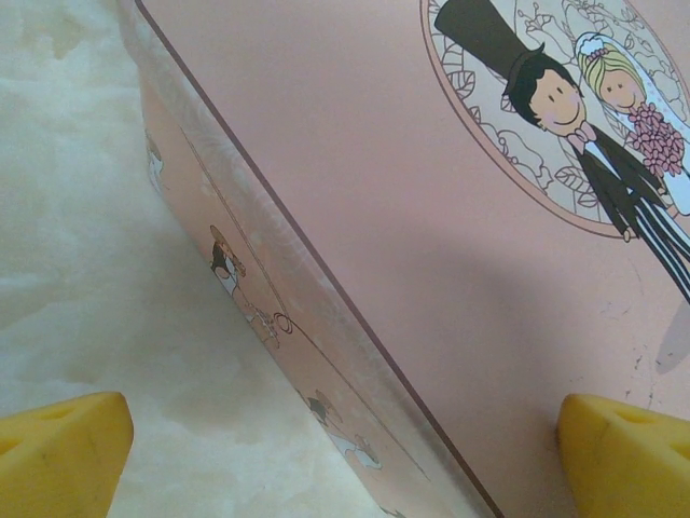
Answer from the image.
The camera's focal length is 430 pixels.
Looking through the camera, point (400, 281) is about 9 cm away.
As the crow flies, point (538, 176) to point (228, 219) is 8 cm.
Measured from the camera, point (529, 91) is 12 cm away.
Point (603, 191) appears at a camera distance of 12 cm.
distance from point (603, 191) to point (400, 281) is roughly 8 cm
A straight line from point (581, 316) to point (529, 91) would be 7 cm long.
